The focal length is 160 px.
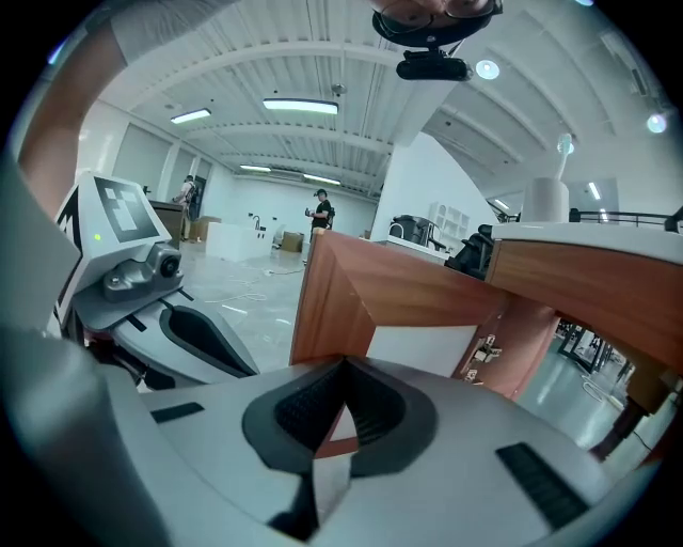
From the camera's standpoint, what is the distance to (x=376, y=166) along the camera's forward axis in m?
3.779

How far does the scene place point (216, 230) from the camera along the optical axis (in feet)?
8.165

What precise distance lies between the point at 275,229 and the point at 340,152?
379.3 cm

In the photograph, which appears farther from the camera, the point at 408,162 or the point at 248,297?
the point at 408,162

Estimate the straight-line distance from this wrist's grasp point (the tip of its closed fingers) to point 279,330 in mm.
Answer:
1211

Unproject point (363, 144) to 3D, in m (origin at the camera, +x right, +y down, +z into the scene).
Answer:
(0.364, -2.654, 2.737)

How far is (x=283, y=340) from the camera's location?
105.1 cm

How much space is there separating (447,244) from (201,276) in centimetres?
464.2

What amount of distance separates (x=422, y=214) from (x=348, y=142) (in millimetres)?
2185

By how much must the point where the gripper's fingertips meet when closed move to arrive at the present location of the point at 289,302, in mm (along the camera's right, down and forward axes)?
(-585, 242, 1537)

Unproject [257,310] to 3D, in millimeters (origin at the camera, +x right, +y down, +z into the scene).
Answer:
(-788, 317, 1322)

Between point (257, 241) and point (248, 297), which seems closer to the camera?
point (248, 297)

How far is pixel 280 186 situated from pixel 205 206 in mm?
2988

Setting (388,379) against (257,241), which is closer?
(388,379)

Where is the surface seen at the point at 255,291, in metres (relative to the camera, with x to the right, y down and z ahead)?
(-1.021, 0.182, 1.683)

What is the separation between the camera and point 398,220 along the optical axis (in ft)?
7.860

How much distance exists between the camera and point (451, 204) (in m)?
3.220

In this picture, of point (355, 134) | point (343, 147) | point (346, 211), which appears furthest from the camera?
point (346, 211)

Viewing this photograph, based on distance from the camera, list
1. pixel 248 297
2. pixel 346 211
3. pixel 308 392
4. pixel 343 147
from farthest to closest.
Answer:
pixel 346 211, pixel 343 147, pixel 248 297, pixel 308 392

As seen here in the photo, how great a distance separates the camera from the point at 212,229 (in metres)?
2.475

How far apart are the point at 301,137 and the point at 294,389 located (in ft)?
15.048

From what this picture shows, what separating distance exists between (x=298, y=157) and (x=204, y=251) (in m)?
3.694

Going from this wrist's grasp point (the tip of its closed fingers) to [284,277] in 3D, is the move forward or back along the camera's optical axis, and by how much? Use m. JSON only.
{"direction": "forward", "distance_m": 2.338}

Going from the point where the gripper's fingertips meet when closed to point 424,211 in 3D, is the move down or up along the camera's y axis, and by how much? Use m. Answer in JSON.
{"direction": "up", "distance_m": 1.479}

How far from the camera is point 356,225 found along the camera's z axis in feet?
18.910

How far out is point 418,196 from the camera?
3.150 m

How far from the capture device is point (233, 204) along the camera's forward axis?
18.366 ft
